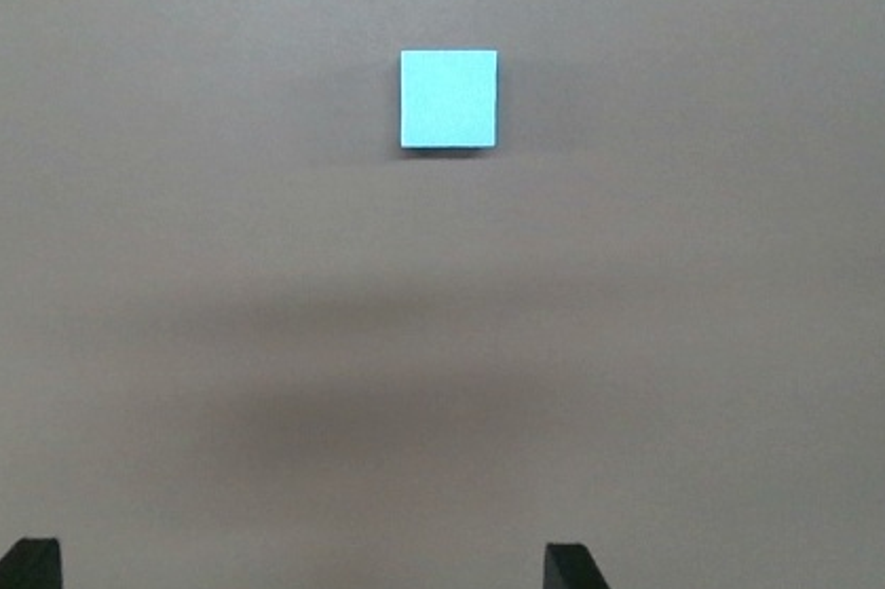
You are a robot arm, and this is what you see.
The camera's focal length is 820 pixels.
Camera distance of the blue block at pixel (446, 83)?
Maybe 52.4 centimetres.
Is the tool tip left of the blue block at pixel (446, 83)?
yes
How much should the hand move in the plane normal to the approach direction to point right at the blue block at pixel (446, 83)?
Move the gripper 6.7 centimetres right and 13.6 centimetres up.
